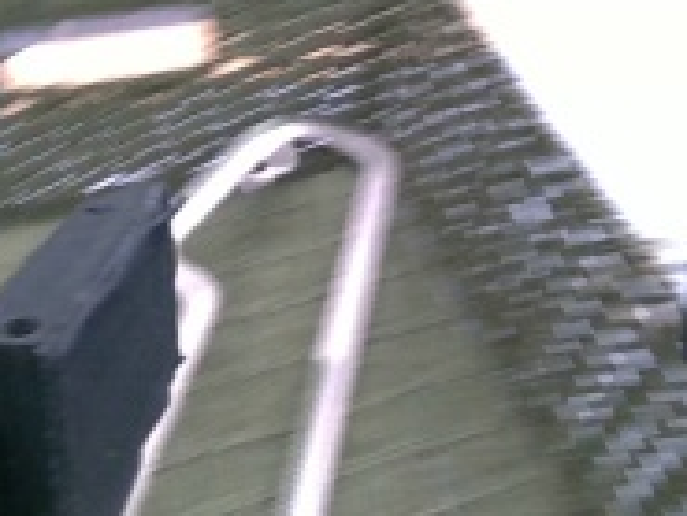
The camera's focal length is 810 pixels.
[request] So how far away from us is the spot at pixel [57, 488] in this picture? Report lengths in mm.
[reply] Estimated at 73 mm.
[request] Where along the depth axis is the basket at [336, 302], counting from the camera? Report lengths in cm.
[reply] It's about 34.1 cm away.
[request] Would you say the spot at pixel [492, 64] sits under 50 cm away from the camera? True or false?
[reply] True
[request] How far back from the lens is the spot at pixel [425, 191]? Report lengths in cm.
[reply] 35.7 cm, roughly.
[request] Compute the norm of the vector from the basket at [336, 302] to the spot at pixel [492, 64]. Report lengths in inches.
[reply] They're about 4.7 in apart.
